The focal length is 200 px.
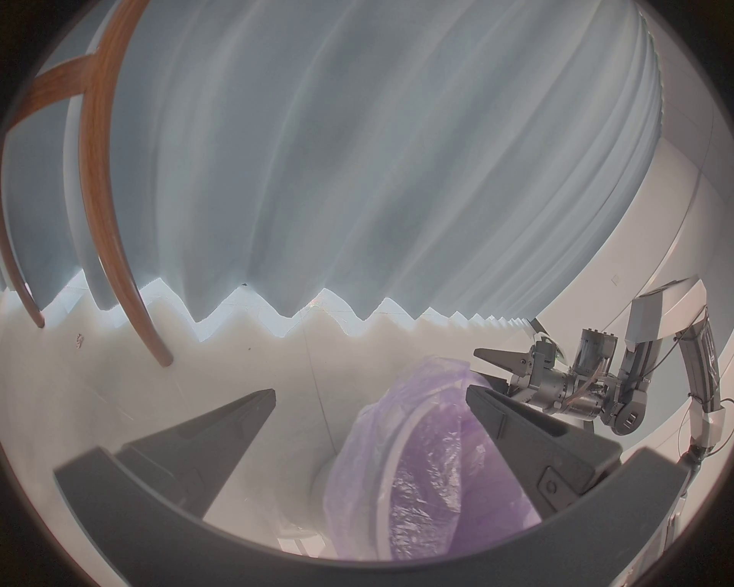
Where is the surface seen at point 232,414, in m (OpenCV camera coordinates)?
(-0.050, 0.045, 0.058)

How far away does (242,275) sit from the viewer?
36.6 cm

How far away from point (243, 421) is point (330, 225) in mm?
263

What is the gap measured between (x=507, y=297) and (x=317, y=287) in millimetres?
965

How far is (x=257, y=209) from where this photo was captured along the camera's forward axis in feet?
0.946

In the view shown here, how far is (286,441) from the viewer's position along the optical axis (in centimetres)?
26.7

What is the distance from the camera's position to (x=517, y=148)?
13.26 inches

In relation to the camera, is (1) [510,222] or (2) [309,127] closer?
(2) [309,127]

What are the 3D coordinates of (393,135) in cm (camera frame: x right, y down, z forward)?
(4.1, -24.1, 25.1)

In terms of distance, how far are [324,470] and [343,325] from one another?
0.335m

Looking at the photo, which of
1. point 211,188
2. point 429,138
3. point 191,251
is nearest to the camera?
point 211,188

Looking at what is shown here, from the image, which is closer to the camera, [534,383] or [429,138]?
[534,383]

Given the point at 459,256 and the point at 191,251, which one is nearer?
the point at 191,251

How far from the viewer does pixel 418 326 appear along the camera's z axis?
0.681 metres

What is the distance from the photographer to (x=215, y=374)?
0.280 metres

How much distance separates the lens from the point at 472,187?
30.0 cm

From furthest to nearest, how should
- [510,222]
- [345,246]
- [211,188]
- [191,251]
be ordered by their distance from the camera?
[510,222] → [345,246] → [191,251] → [211,188]

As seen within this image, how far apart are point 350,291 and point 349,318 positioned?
0.295ft

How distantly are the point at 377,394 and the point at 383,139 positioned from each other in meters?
0.487

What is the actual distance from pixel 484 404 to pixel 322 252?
0.304m

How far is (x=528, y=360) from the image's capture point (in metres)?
0.232

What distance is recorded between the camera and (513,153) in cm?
34.8

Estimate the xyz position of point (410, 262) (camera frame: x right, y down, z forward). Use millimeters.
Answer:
(93, -66, 410)
